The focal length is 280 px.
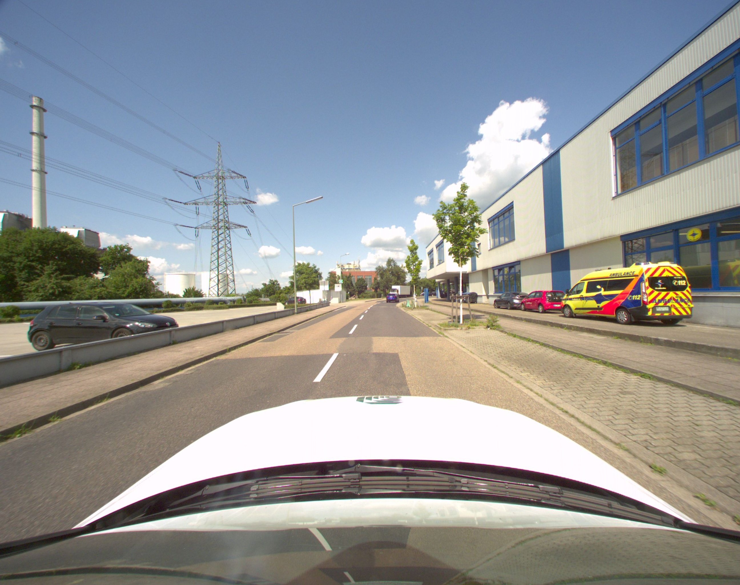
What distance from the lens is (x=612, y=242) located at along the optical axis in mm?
14608

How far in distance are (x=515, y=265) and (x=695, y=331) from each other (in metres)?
16.6

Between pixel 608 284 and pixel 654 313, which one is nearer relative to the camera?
pixel 654 313

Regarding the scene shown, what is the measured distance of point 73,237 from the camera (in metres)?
55.0

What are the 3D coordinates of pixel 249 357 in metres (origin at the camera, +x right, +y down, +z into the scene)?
(-3.04, 1.59, 6.69)

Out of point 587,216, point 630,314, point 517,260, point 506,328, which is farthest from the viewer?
point 517,260

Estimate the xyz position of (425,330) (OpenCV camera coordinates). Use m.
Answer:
(2.05, 1.57, 11.24)

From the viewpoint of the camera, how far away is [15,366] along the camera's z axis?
5.12 meters

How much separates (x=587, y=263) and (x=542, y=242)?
4408 millimetres

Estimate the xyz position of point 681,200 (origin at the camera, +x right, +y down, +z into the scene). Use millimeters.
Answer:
(12042, -3520, 10884)

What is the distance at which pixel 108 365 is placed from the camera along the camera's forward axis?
5742 mm

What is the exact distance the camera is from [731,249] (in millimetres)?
9708

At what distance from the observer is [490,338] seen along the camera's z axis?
28.6 feet

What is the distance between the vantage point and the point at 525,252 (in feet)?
75.4

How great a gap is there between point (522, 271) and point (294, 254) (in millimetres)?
19319

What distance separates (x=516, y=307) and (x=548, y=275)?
321cm

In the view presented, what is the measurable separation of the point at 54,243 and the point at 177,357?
237 ft

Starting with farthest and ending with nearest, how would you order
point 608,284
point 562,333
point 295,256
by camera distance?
point 295,256, point 608,284, point 562,333

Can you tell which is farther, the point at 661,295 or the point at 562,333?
the point at 661,295

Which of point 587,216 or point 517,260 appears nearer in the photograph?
point 587,216

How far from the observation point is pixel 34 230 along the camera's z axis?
54949mm

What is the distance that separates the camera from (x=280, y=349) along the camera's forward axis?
24.8ft

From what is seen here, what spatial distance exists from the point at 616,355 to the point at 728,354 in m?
1.67
